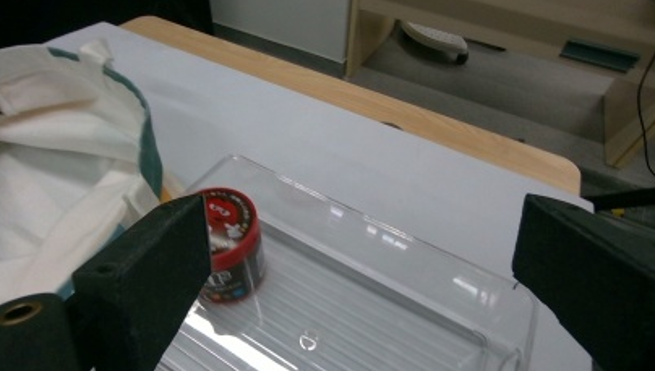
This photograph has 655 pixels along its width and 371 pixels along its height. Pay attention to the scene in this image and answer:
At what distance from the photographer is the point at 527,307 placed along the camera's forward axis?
11.96 inches

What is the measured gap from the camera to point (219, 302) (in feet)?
0.939

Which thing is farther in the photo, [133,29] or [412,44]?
[412,44]

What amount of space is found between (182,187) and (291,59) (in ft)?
4.621

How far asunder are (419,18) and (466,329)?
1285 millimetres

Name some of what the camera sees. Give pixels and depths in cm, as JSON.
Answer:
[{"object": "tray", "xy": [378, 315], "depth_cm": 29.2}, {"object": "can", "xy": [232, 242], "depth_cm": 24.2}]

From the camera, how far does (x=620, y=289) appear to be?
64 millimetres

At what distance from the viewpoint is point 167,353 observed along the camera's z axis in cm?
26.3

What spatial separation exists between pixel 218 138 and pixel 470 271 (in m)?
0.318

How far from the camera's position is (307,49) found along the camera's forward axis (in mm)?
1627

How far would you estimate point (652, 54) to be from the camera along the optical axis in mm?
1039

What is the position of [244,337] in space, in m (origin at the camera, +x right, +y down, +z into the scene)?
(-0.065, 0.119, 0.275)

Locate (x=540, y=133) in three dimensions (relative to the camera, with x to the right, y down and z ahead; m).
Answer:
(0.877, -0.214, 1.432)

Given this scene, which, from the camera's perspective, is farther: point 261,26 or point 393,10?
point 261,26

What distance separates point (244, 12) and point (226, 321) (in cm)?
168.7

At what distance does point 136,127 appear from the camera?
363mm

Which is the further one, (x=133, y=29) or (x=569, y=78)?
(x=569, y=78)

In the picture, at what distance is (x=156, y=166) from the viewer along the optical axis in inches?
12.53
